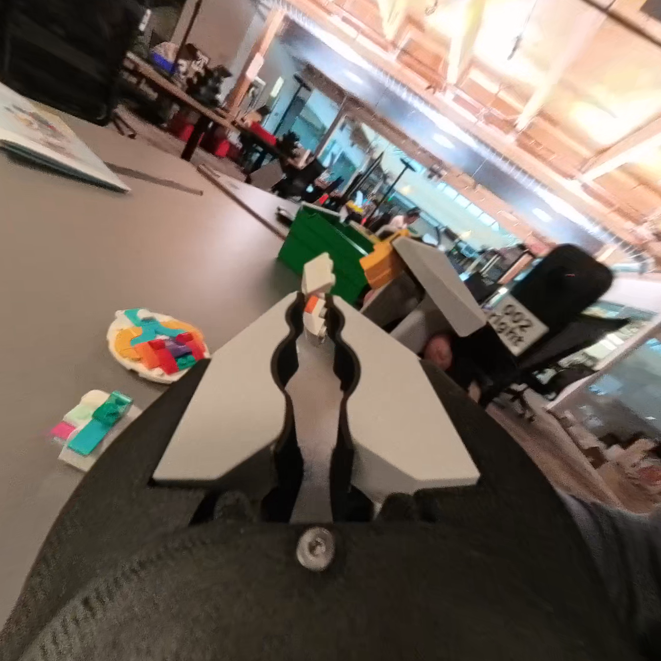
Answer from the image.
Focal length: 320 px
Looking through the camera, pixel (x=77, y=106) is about 1601 mm away.
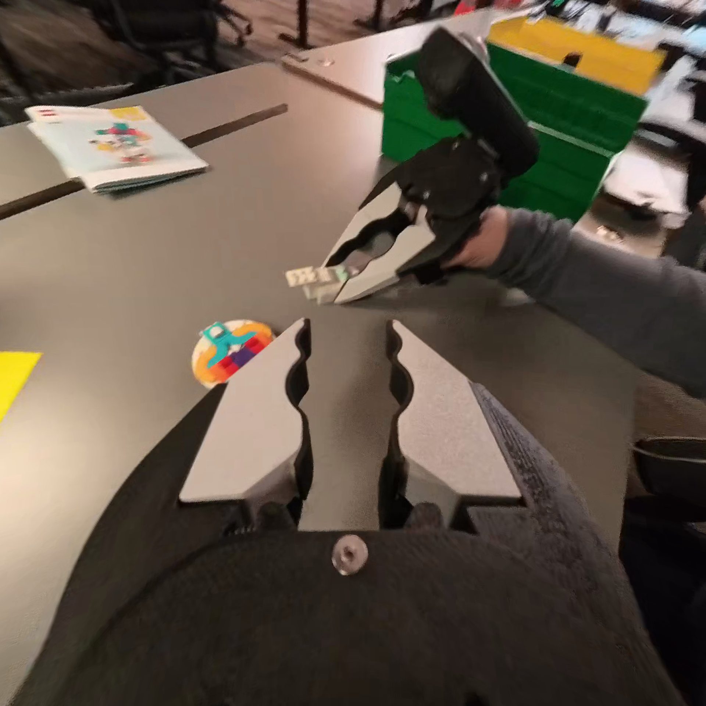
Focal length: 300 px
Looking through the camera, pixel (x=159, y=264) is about 282 mm away.
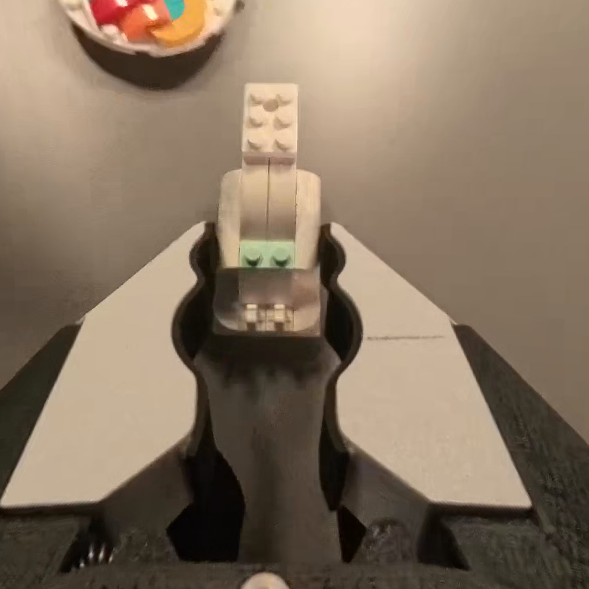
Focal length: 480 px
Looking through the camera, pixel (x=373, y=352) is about 89 mm away.
